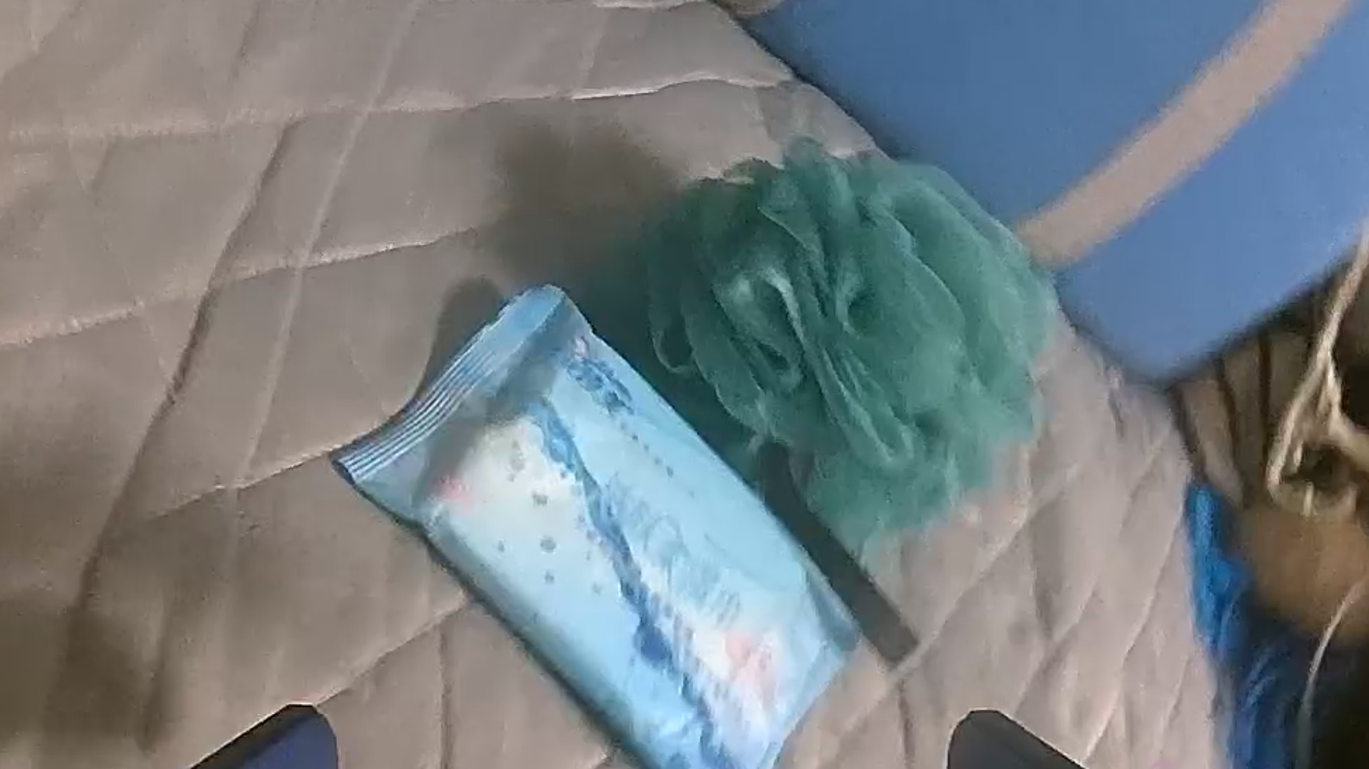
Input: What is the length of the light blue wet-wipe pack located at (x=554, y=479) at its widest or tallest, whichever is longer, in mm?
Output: 116 mm.
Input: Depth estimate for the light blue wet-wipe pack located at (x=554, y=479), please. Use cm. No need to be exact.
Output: 22 cm.
